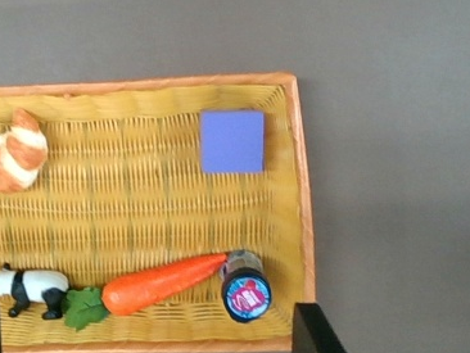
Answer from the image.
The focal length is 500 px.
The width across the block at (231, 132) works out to 6.2 centimetres.
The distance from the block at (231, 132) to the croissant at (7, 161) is 23.4 centimetres.
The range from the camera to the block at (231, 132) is 49.2 centimetres.
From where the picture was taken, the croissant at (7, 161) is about 51.8 centimetres away.
